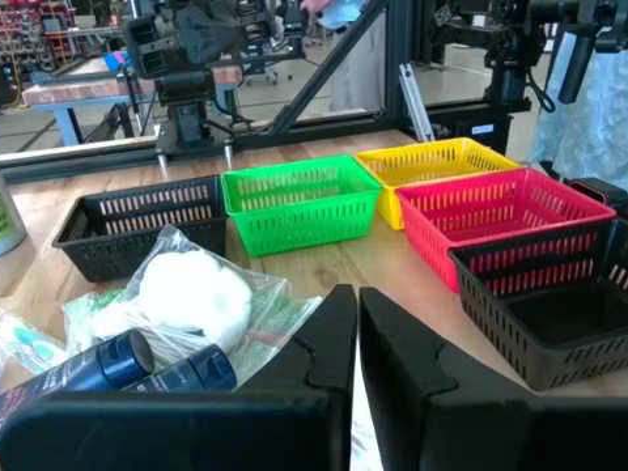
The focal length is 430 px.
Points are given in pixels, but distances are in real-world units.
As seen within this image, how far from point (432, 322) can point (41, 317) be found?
0.333 m

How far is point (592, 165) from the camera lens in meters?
2.215

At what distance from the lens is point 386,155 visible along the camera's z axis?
522mm

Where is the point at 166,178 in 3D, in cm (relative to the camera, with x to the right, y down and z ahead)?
(-22.2, -8.6, 64.2)

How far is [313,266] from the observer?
1.340ft

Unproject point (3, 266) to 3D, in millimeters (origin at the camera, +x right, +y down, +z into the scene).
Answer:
(-330, 33, 449)

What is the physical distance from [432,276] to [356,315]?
0.308 m

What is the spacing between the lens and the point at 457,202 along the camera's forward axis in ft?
1.438

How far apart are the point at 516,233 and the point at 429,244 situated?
72mm

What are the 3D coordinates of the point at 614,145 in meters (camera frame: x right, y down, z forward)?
(1.498, -0.447, 2.083)

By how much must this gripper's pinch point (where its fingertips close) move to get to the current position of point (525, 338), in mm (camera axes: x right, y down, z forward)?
(117, 42, 145)

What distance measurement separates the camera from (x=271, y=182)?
49.8 centimetres

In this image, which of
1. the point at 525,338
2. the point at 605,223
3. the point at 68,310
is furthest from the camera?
the point at 605,223

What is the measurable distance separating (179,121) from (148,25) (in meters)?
0.204

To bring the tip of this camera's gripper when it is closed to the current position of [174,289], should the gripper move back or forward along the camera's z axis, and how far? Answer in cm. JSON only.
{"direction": "forward", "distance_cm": 16.4}

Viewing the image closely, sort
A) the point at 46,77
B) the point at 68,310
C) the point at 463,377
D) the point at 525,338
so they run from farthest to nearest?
the point at 46,77, the point at 68,310, the point at 525,338, the point at 463,377

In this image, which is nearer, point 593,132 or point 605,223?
point 605,223

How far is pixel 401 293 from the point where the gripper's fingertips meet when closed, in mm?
262

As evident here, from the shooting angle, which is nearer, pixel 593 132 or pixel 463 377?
pixel 463 377

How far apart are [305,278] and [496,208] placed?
0.222 m

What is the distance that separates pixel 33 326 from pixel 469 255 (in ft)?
1.196

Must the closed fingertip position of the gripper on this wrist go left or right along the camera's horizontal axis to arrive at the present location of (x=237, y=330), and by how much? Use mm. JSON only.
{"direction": "left", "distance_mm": 61}

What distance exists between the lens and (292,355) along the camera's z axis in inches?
2.72

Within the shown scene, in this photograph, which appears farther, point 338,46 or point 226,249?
point 338,46

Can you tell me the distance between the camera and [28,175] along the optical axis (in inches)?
26.50

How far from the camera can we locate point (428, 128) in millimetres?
709

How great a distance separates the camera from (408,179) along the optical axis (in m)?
0.539
